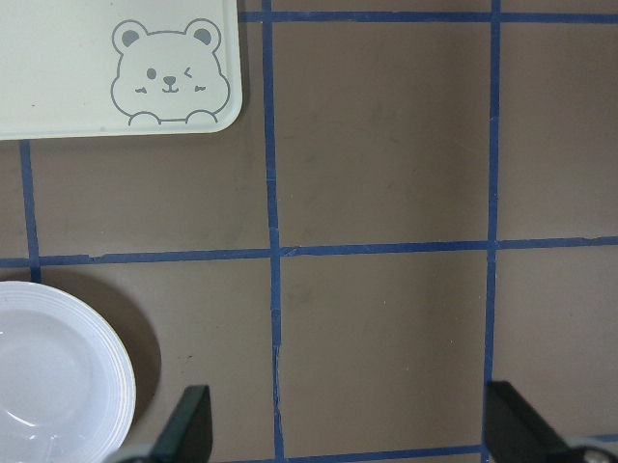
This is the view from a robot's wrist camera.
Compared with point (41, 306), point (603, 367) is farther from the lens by 0.089 m.
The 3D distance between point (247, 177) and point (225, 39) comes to 0.138 m.
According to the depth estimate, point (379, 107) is 0.468 m from the camera.
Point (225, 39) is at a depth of 0.447 m.
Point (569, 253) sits 0.504 m from the camera.
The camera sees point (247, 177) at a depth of 0.467 m.
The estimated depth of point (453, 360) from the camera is 0.509 m.
